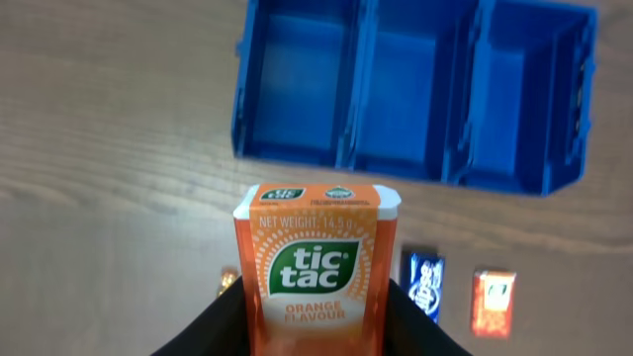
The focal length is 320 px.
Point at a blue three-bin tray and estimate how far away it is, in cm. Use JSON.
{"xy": [415, 89], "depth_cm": 34.6}
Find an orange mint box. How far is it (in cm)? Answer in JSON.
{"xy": [318, 267], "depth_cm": 7.2}
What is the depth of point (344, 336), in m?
0.08
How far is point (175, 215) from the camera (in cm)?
32.0
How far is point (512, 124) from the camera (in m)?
0.35
